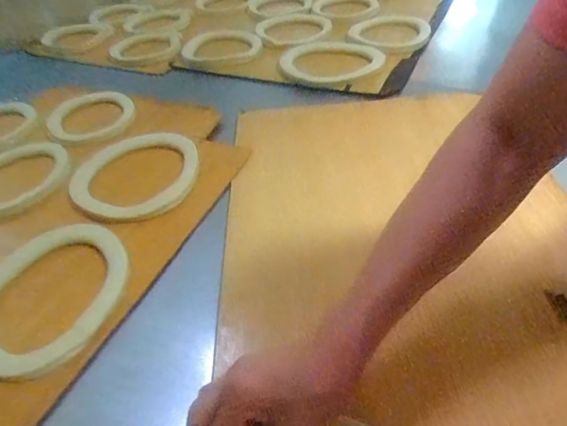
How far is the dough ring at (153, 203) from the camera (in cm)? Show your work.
Opposite edges: (69, 197), (199, 160)
True span ≈ 18.6 cm
Span in pixels = sqrt((199 - 69)^2 + (197 - 160)^2) = 135 px
Focal length ≈ 430 px
Depth = focal length * true span / span in pixels = 430 * 18.6 / 135 = 59.2 cm
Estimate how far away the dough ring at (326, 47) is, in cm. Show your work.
Opposite edges: (279, 63), (385, 63)
True span ≈ 20.1 cm
Span in pixels = 385 - 279 = 106 px
Depth = focal length * true span / span in pixels = 430 * 20.1 / 106 = 81.5 cm
